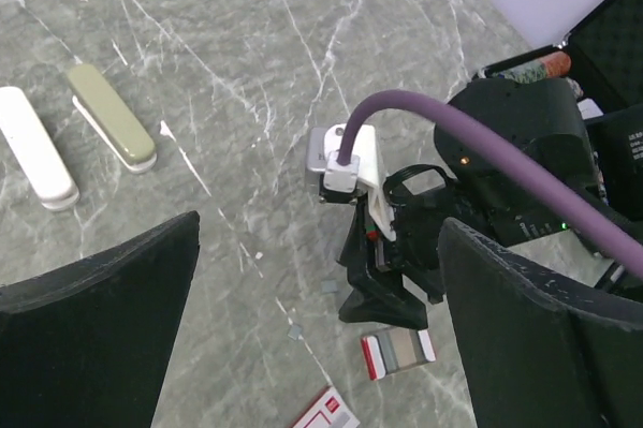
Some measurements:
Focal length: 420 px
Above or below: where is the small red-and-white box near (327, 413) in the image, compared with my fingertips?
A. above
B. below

B

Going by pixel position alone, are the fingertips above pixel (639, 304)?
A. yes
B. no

A

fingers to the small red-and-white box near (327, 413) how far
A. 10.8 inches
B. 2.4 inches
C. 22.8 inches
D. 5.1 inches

A

